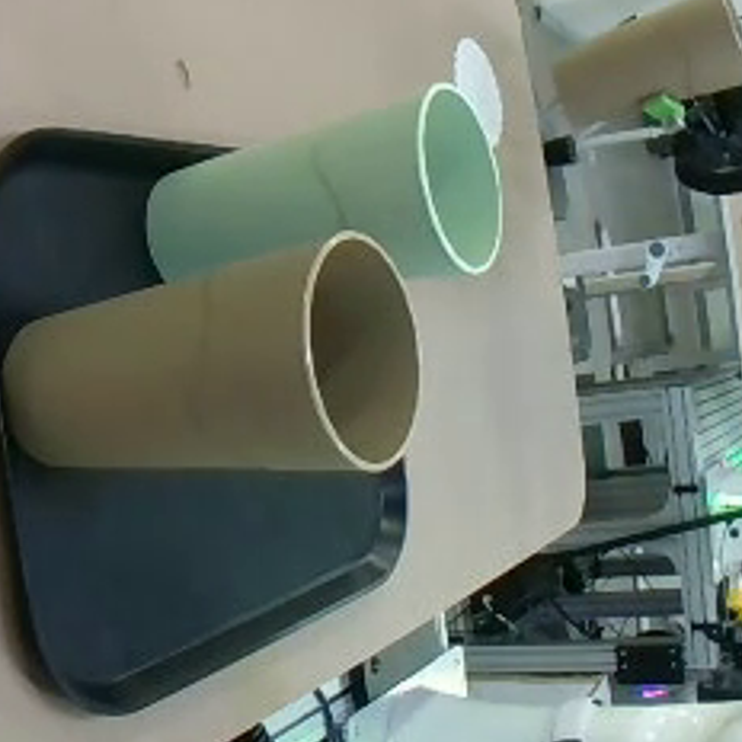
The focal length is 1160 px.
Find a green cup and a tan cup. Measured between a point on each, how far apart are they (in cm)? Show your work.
Green cup: pixel (401, 174), depth: about 47.7 cm
Tan cup: pixel (273, 359), depth: about 38.7 cm
Gap across the image: about 9.6 cm
Depth gap = 47.7 - 38.7 = 9.0 cm
Distance = sqrt(gap across the image^2 + depth gap^2) = sqrt(9.6^2 + 9.0^2) = 13.2 cm
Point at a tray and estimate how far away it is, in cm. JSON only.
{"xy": [151, 574], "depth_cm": 54.8}
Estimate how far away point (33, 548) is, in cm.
48.5
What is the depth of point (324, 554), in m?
0.679
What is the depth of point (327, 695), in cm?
94.9
